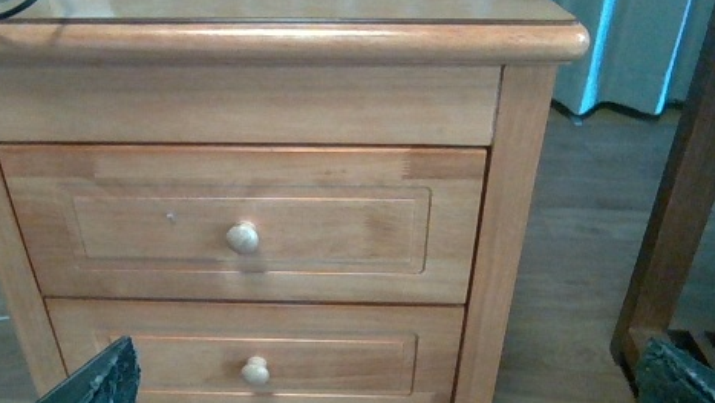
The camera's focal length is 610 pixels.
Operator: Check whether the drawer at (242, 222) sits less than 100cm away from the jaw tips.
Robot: yep
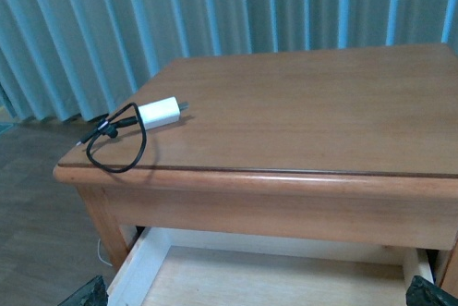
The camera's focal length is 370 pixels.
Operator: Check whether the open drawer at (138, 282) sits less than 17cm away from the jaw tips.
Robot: nope
